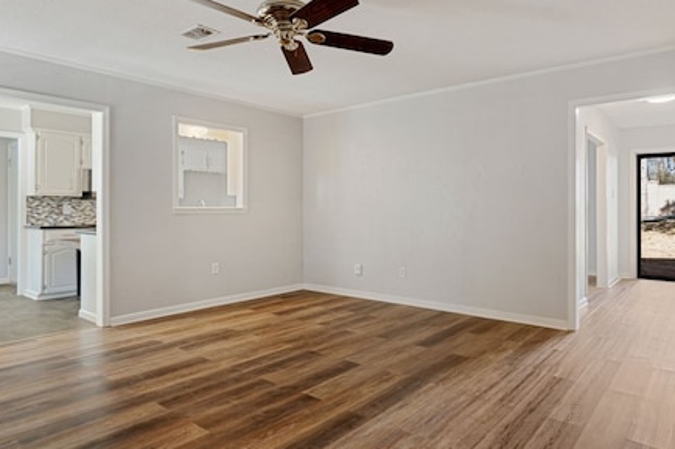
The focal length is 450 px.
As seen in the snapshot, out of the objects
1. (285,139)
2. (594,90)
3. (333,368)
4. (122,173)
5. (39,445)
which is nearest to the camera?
(39,445)

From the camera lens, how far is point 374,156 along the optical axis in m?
5.80

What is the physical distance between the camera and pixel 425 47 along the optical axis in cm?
372

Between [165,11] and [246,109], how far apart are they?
2.72 metres

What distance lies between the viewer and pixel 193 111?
5.32 metres

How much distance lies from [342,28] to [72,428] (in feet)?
10.1

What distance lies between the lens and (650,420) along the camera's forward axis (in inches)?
95.9

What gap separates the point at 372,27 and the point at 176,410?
9.49 ft

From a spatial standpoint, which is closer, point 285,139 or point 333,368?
point 333,368

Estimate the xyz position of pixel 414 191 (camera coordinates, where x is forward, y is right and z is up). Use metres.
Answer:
(5.40, 0.95, 0.40)

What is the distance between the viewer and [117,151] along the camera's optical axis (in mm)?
4698

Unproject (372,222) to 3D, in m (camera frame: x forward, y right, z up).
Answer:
(5.86, 0.48, 0.03)

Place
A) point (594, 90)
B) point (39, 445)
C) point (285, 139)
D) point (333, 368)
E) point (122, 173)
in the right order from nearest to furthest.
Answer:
point (39, 445)
point (333, 368)
point (594, 90)
point (122, 173)
point (285, 139)

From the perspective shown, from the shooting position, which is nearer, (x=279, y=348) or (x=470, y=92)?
(x=279, y=348)

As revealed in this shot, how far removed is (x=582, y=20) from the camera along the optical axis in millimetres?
3102

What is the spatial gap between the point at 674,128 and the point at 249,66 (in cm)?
664

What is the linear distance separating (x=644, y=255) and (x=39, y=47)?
28.7 ft

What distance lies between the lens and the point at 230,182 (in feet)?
20.6

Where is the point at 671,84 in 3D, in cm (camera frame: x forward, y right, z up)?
(361, 286, 120)

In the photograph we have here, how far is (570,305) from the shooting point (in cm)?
418

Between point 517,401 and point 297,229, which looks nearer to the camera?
point 517,401

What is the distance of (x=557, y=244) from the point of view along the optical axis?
425 cm

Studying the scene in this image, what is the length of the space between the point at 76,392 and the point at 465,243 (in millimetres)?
3738
